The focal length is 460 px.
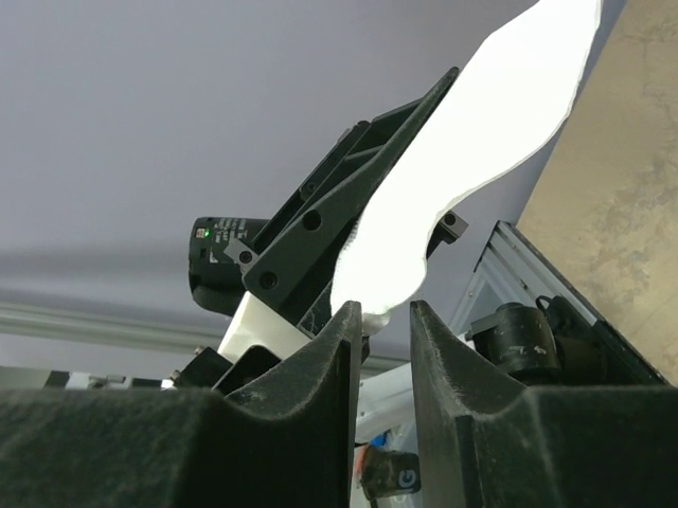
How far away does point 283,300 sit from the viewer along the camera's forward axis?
20.4cm

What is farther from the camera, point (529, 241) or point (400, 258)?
point (529, 241)

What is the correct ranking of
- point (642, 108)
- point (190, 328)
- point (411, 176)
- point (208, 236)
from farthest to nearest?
1. point (190, 328)
2. point (642, 108)
3. point (208, 236)
4. point (411, 176)

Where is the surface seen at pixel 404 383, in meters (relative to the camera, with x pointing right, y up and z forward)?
(0.069, -0.137, 0.478)

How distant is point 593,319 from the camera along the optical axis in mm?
494

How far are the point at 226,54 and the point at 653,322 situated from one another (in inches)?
21.65

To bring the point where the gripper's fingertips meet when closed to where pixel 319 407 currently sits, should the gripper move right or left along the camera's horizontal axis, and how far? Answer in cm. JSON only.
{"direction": "left", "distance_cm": 1.8}

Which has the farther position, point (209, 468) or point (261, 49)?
point (261, 49)

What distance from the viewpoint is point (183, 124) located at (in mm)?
589

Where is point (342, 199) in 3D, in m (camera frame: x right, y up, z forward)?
(0.002, 0.022, 0.187)

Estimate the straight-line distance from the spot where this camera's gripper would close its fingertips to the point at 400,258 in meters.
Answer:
0.02

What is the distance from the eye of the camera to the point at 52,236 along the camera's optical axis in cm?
64.6

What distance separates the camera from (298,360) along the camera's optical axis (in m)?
0.10

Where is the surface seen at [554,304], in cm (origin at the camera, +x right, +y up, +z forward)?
(26.9, -6.3, 54.6)

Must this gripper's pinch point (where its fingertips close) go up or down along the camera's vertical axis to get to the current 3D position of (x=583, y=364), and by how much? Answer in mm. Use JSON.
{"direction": "down", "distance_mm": 96}

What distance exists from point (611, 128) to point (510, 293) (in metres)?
0.26

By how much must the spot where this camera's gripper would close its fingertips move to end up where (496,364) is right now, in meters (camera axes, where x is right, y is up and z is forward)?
(0.132, -0.086, 0.267)

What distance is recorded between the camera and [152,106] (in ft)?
1.89

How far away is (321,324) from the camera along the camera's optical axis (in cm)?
20.5

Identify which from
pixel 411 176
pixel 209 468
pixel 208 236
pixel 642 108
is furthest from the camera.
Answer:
pixel 642 108

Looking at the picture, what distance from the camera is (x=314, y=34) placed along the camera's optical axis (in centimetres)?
55.4

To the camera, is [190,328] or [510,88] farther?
[190,328]

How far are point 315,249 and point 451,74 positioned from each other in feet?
0.29

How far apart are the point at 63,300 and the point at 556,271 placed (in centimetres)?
68.9

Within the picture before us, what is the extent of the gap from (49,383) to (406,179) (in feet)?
3.66

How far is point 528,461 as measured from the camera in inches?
1.39

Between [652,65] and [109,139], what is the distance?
2.099ft
